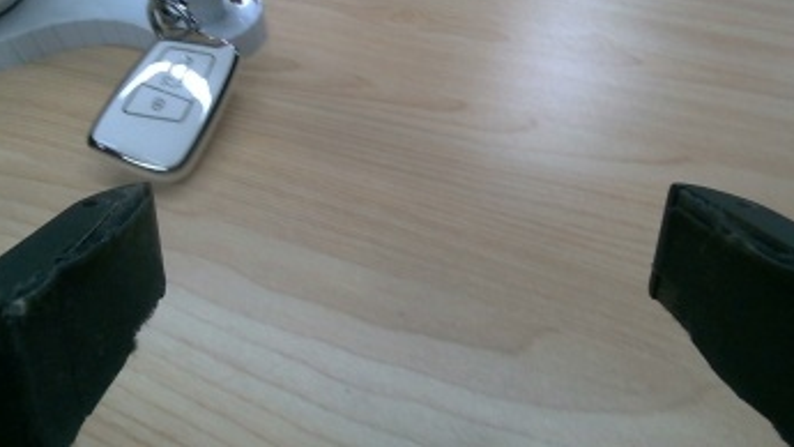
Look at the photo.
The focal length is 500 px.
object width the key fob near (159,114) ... 1.5 inches.
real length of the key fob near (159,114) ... 2.3 inches.
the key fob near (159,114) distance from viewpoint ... 7.7 inches.
